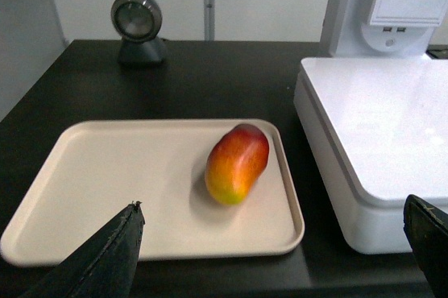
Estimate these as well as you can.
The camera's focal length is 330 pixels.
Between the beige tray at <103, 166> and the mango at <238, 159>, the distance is 18.5 centimetres.
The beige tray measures 30.5 centimetres across.
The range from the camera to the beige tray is 41.8 centimetres.
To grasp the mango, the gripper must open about 6.0 centimetres.
